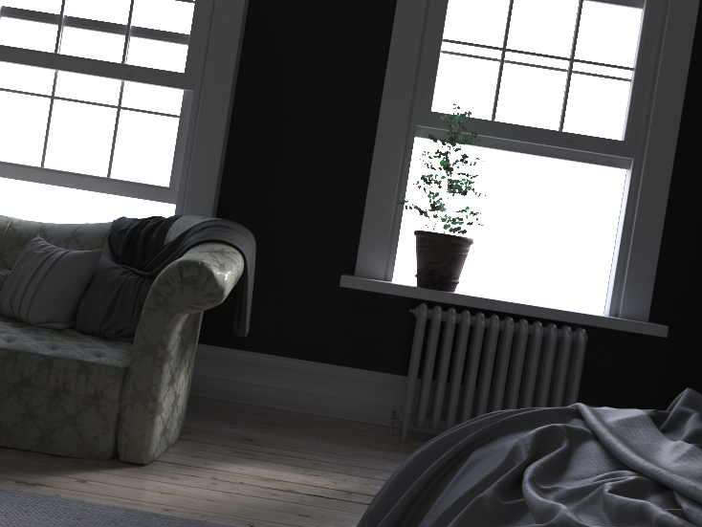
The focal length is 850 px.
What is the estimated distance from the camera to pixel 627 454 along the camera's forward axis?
6.98ft

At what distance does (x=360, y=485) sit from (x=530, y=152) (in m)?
2.43

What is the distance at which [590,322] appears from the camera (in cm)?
507

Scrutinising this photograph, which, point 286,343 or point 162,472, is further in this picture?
point 286,343

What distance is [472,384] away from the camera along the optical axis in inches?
197

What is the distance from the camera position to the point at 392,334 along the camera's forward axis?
17.7 ft

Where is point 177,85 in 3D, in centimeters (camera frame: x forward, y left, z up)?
(530, 108, 111)

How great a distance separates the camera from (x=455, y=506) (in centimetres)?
230

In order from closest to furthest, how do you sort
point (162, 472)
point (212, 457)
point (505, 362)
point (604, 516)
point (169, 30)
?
point (604, 516) < point (162, 472) < point (212, 457) < point (505, 362) < point (169, 30)

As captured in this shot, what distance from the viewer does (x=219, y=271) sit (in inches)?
149

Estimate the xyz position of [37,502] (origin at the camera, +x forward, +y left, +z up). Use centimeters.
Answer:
(313, 114, -87)

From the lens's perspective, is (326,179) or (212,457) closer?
(212,457)

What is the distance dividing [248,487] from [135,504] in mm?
570

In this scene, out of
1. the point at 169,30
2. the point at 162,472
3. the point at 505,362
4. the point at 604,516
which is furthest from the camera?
the point at 169,30

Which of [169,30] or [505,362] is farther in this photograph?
[169,30]

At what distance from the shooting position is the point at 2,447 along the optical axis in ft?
12.3

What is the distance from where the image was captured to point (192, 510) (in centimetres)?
331

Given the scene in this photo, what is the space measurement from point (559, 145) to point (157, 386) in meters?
2.90

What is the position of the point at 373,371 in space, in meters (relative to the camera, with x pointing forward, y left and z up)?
(5.41, -0.14, -0.69)

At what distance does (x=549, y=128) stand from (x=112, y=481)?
332 centimetres

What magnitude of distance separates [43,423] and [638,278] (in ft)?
11.5

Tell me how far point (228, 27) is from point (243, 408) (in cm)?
236

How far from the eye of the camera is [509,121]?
17.3 ft
